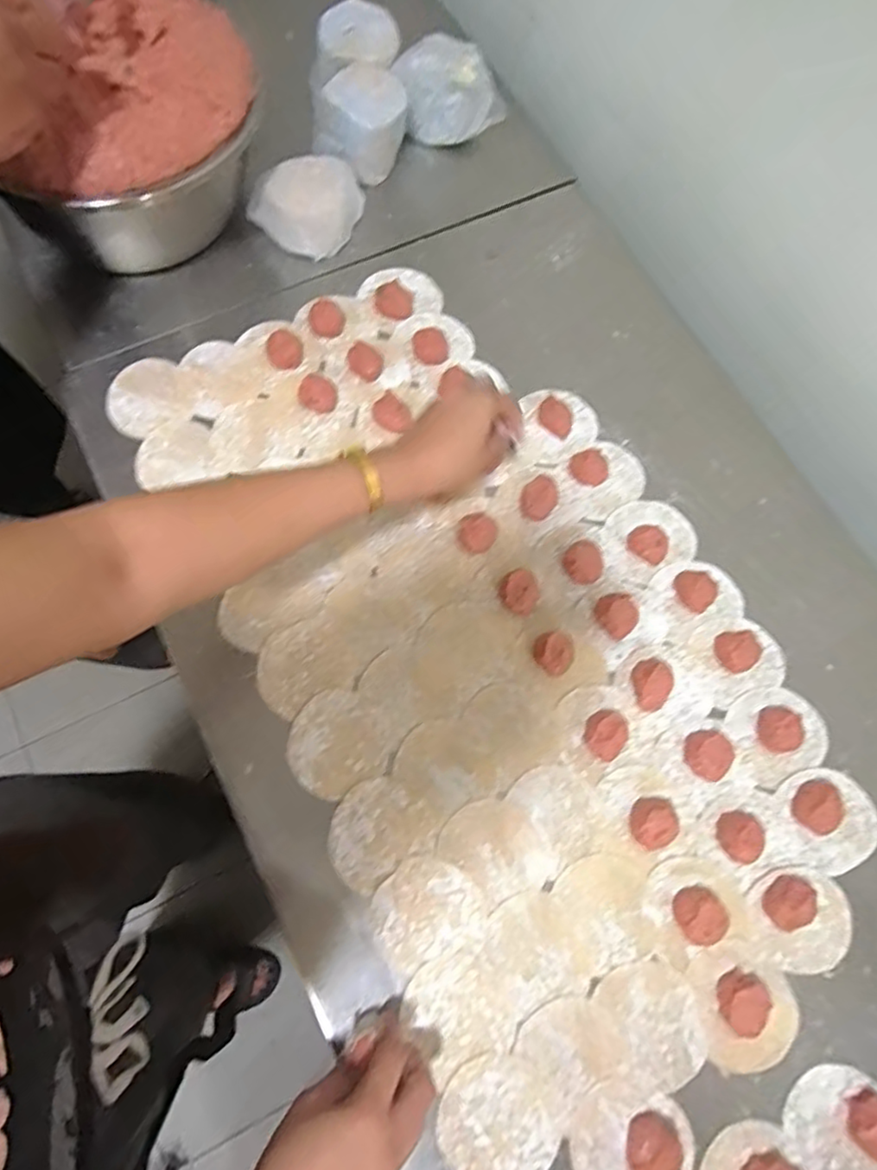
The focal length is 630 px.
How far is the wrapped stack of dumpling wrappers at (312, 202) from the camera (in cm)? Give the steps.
Edges: (247, 206), (365, 206)
Physical size ≈ 12.2 cm
Apparent size = 365 - 247 = 118 px
Distance = focal length × physical size / apparent size = 630 × 12.2 / 118 = 65.1 cm
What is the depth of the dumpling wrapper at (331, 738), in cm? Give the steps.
Edges: (336, 689), (336, 802)
Physical size ≈ 9.2 cm
Apparent size = 802 - 689 = 113 px
Distance = focal length × physical size / apparent size = 630 × 9.2 / 113 = 51.3 cm
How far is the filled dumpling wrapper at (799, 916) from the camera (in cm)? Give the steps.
Edges: (752, 922), (853, 922)
Physical size ≈ 7.6 cm
Apparent size = 853 - 752 = 101 px
Distance = focal length × physical size / apparent size = 630 × 7.6 / 101 = 47.4 cm
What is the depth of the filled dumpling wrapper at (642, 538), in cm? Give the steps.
Edges: (606, 571), (691, 523)
Physical size ≈ 8.8 cm
Apparent size = √((691 - 606)² + (571 - 523)²) = 98 px
Distance = focal length × physical size / apparent size = 630 × 8.8 / 98 = 56.6 cm
